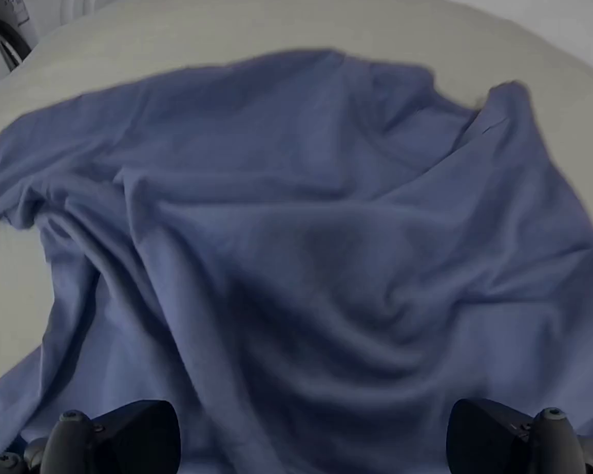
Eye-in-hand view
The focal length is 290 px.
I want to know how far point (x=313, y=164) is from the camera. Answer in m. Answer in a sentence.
Point (x=313, y=164) sits 0.166 metres from the camera.

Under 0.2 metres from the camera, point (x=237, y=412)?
Yes

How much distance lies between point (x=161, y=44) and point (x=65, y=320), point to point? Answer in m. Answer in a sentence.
Measured in 3D, the distance from point (x=161, y=44) to point (x=65, y=320) is 0.307 metres.

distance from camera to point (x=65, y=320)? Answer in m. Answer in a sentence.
Point (x=65, y=320) has a depth from the camera of 0.121 metres.

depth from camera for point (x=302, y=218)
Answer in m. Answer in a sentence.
From the look of it, point (x=302, y=218) is 0.128 metres from the camera.

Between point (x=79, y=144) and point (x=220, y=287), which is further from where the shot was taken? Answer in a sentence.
Ranking point (x=220, y=287) and point (x=79, y=144) by depth, the farther comes out as point (x=79, y=144).

